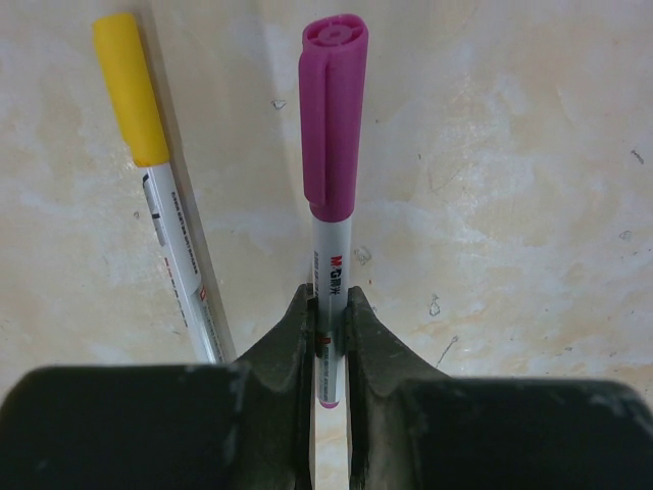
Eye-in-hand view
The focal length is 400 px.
* **spatial distance point [299, 212] to the yellow cap at [133, 92]:** 6 centimeters
* **farther one between the purple cap at [331, 113] and the yellow cap at [133, 92]:** the yellow cap
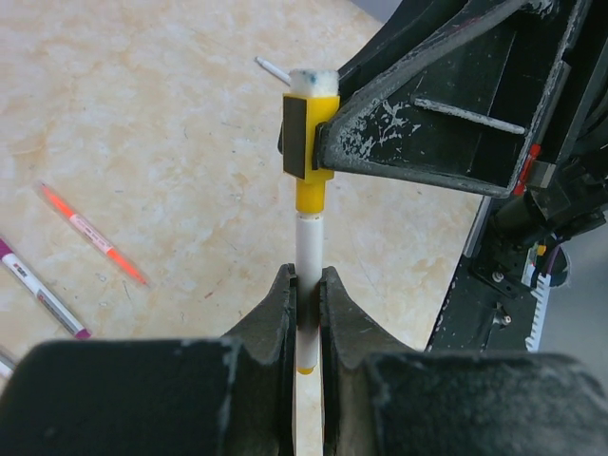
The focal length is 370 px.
* **spatial distance point [389, 155] to the orange-red pen at [91, 235]:** 33 centimeters
* **farther one between point [431, 47] and the purple-tipped pen at [43, 295]:** the purple-tipped pen at [43, 295]
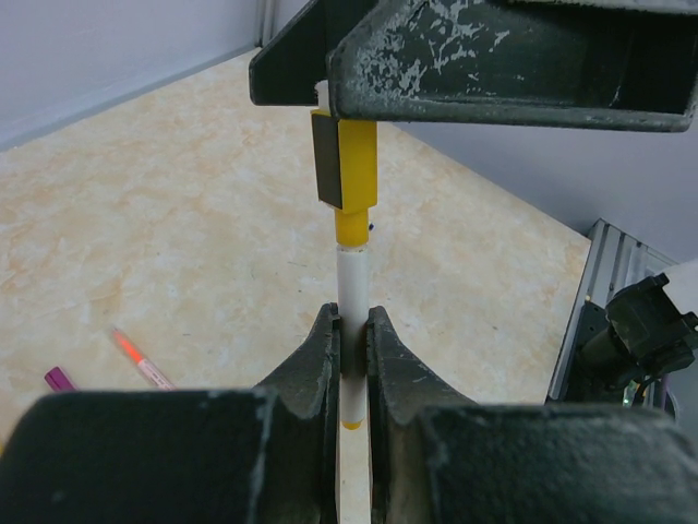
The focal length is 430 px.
* **spatial distance the purple-tipped pen at [57, 380] to the orange-red pen at [136, 356]:** 6 centimeters
* **farther one between the yellow pen cap at [356, 175] and the orange-red pen at [136, 356]:** the orange-red pen
